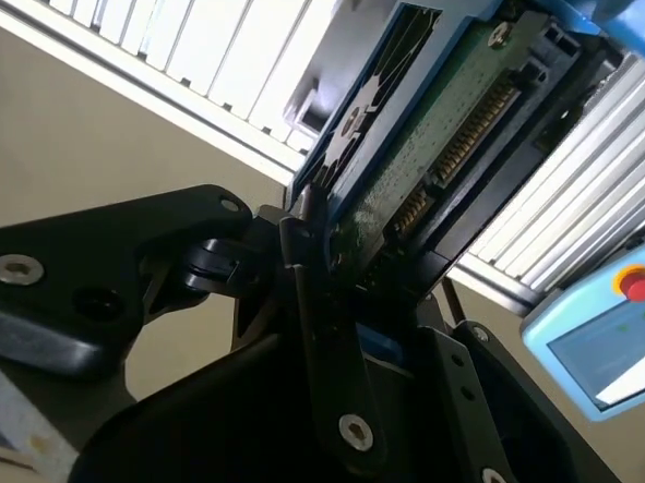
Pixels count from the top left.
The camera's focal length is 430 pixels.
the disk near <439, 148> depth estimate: 10.3 cm
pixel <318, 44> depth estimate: 36.0 cm
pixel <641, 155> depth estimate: 39.7 cm
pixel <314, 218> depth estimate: 13.5 cm
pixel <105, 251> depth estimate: 7.9 cm
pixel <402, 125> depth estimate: 12.4 cm
